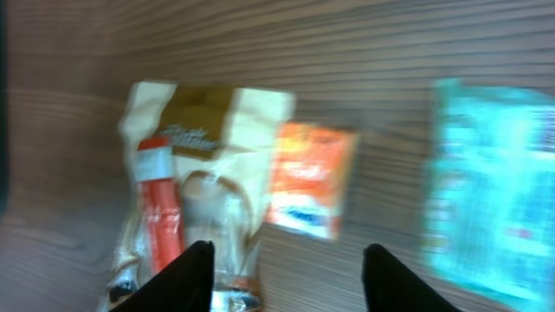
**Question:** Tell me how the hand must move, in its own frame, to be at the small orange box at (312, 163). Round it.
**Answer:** Right: 1 centimetre, down: 3 centimetres, forward: 12 centimetres

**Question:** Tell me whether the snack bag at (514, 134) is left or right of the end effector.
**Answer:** Right

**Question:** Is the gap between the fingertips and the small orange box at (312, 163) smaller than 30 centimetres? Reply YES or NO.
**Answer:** YES

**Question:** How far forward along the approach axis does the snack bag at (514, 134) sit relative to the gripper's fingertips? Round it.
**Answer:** 9 centimetres

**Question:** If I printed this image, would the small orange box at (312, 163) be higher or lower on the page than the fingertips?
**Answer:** Higher

